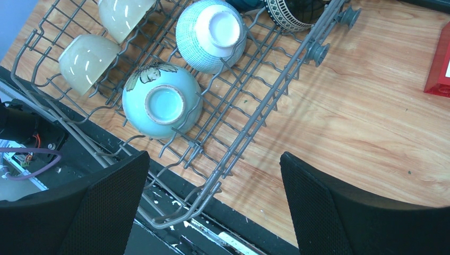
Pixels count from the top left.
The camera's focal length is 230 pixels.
Please estimate the real-world length of the white bowl at <88, 56>, taking its longest visible dimension.
Approximately 0.10 m.

Judging by the image, how wide do you think the white bowl at <88, 56> is?
Looks like 0.07 m.

Need depth of the dish rack from the camera.
Roughly 0.45 m.

